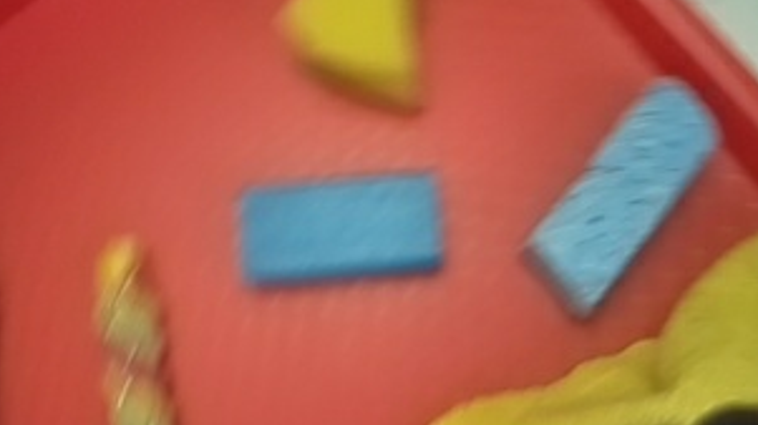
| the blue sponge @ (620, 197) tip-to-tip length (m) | 0.077 |
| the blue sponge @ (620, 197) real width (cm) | 3.0 |
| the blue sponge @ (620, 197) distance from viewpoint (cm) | 26.4 |
